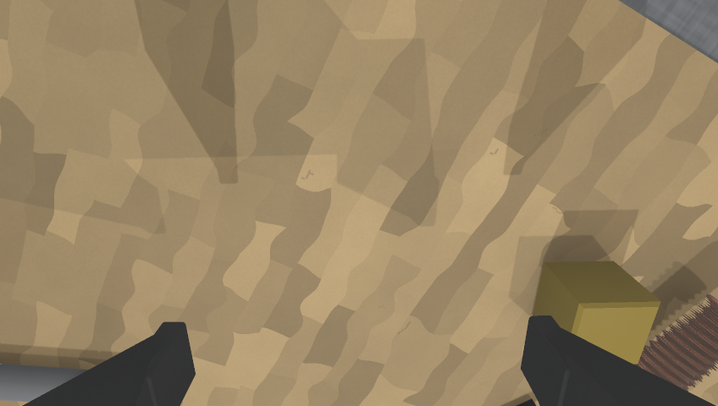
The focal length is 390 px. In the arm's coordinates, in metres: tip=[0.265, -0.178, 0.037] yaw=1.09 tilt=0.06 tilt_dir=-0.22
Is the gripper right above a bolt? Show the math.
Bolt: at (685, 348)
Going straight down, the gripper lands at: (355, 254)
Error right in the picture ≈ 0.120 m
Error up in the picture ≈ -0.032 m
Picture right, in the arm's axes = (cos(yaw), sin(yaw)) = (cos(1.09), sin(1.09)) = (0.462, 0.887)
Picture up, in the arm's axes = (-sin(yaw), cos(yaw)) = (-0.887, 0.462)
Move = error right · picture right + error up · picture up = 0.120 · (0.462, 0.887) + (-0.032) · (-0.887, 0.462) = (0.084, 0.092) m
New position = tip + move = (0.265, -0.178) + (0.084, 0.092) = (0.349, -0.086) m
Length of the move = √(0.084² + 0.092²) = 0.125 m
Lined up (within 0.02 m)? 0.125 ≥ 0.02, so no
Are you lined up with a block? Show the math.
Block: at (598, 304)
Going straight down, the gripper lands at: (355, 254)
Error right in the picture ≈ 0.077 m
Error up in the picture ≈ -0.005 m
Picture right, in the arm's axes = (cos(yaw), sin(yaw)) = (cos(1.09), sin(1.09)) = (0.462, 0.887)
Picture up, in the arm's axes = (-sin(yaw), cos(yaw)) = (-0.887, 0.462)
Move = error right · picture right + error up · picture up = 0.077 · (0.462, 0.887) + (-0.005) · (-0.887, 0.462) = (0.040, 0.066) m
New position = tip + move = (0.265, -0.178) + (0.040, 0.066) = (0.305, -0.112) m
Length of the move = √(0.040² + 0.066²) = 0.077 m
Lined up (within 0.02 m)? 0.077 ≥ 0.02, so no
